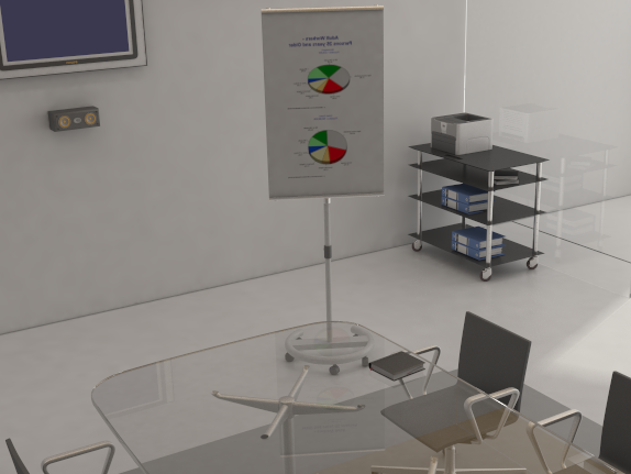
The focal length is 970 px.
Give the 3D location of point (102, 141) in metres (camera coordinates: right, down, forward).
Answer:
(-1.41, -0.63, 6.48)

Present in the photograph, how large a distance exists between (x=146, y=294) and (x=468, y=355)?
122 inches

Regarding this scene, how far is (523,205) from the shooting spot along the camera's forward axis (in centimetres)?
742

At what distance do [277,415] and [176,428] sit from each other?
389 millimetres

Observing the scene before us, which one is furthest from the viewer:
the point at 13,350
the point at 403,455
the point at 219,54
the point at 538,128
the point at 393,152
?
the point at 393,152

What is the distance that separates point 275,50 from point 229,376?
2.03 metres

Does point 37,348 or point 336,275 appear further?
point 336,275

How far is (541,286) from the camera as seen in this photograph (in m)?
7.03

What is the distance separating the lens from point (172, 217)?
6878mm

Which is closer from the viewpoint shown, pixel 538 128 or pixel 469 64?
pixel 538 128

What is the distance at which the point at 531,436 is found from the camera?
3555 millimetres

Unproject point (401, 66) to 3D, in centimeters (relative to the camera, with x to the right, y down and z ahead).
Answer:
(67, -132, 756)

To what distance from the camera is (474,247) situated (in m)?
7.20

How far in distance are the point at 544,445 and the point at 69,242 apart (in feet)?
13.1

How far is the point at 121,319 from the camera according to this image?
664cm

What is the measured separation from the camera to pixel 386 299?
270 inches

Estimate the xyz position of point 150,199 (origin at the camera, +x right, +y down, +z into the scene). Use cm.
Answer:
(-114, -26, 676)

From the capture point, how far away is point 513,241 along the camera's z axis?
772 cm

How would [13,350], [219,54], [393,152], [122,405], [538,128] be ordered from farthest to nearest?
[393,152], [538,128], [219,54], [13,350], [122,405]

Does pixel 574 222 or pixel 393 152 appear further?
pixel 393 152

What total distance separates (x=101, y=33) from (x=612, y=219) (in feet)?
12.0

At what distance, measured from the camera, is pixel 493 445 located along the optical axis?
11.5ft

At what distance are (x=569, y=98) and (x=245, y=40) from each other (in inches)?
91.7
